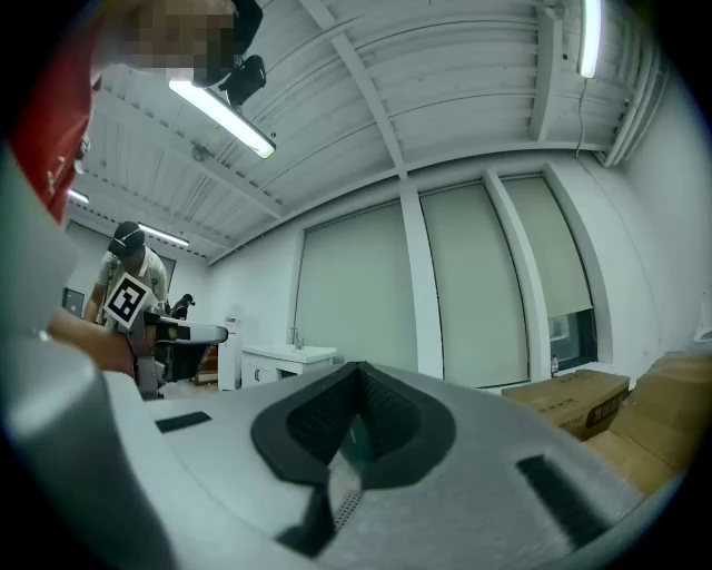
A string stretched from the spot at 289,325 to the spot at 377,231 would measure 66.2 in.
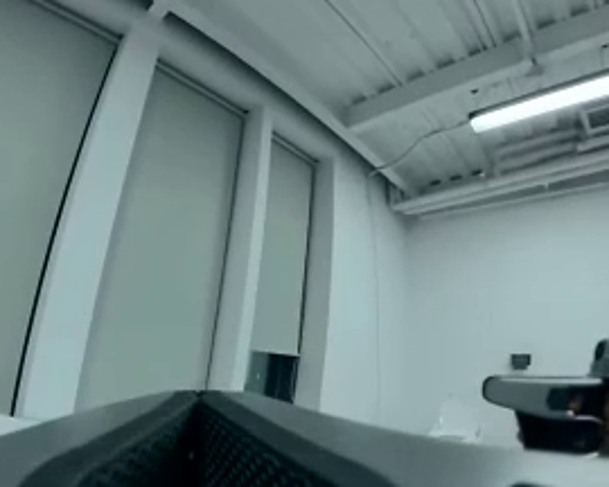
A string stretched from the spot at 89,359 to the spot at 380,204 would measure 108.5 in.
